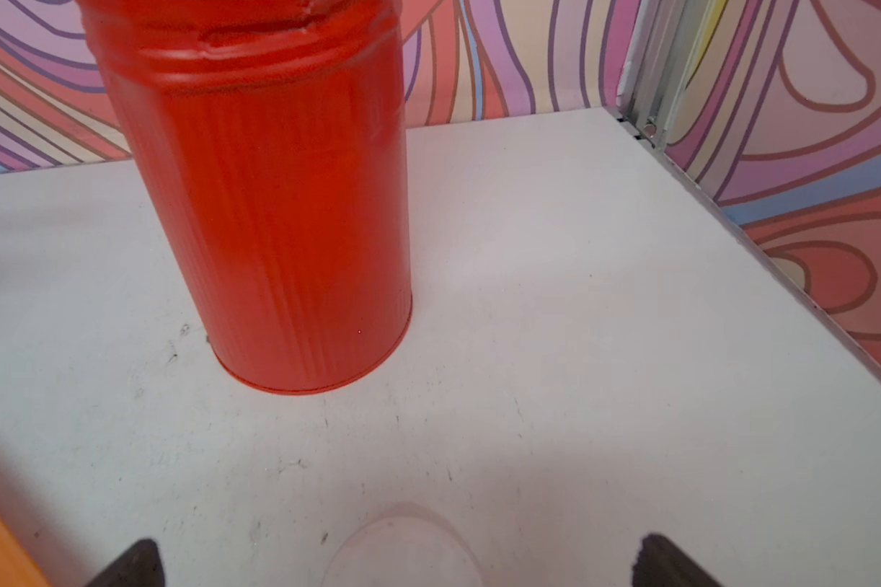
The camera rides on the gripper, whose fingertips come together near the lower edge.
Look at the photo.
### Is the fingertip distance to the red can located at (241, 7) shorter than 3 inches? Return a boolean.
false

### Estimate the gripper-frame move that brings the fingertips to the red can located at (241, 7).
1.6 inches to the left, 3.6 inches up, 2.9 inches forward

